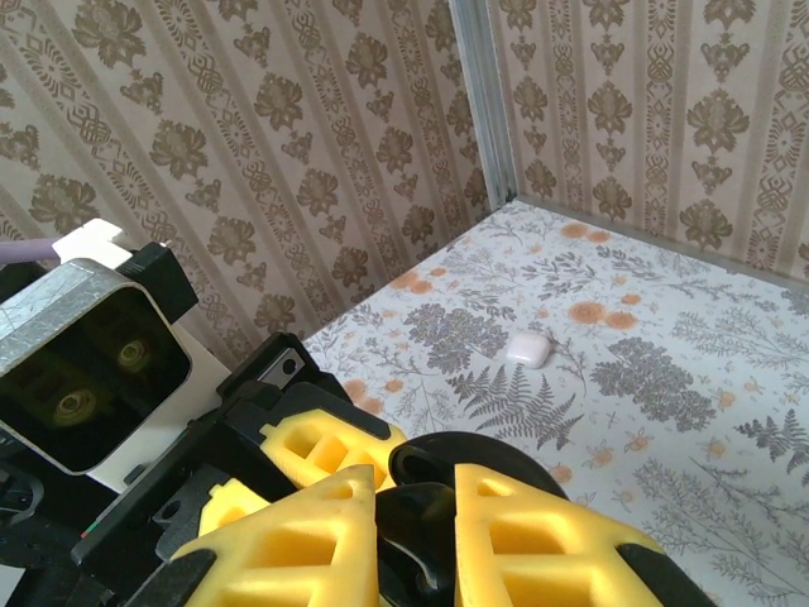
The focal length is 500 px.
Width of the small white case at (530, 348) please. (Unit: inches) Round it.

2 inches.

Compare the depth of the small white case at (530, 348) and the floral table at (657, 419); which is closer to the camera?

The floral table.

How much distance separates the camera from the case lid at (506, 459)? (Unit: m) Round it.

0.11 metres.

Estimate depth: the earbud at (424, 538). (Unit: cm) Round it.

9 centimetres.

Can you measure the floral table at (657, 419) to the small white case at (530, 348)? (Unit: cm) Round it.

15 centimetres.

